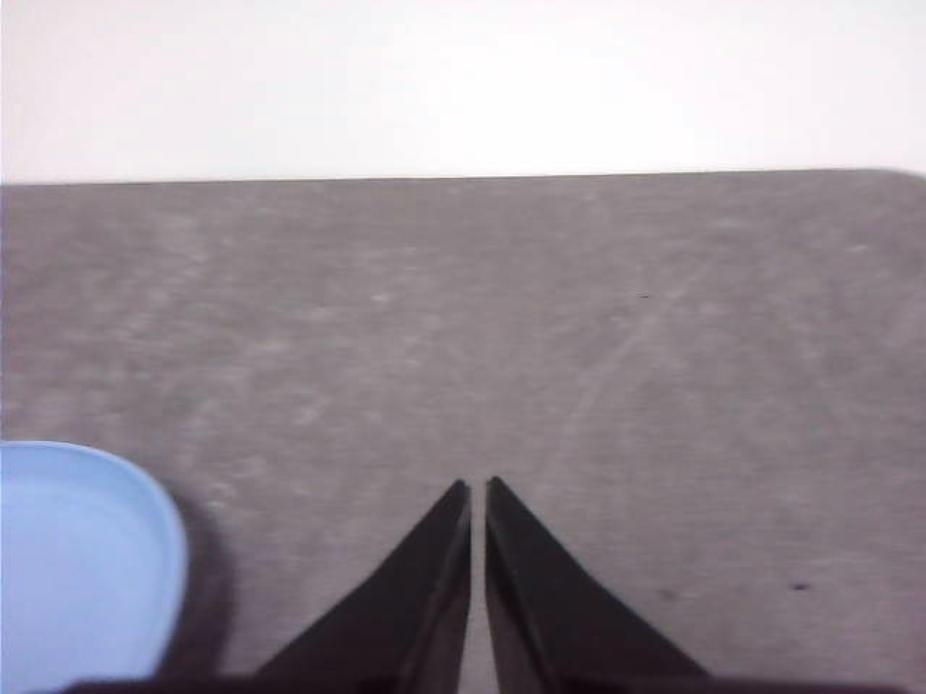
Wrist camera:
From fingertips to the blue plate seen at (78, 555), what's the distance (mm)? Roughly is fine. Answer: 223mm
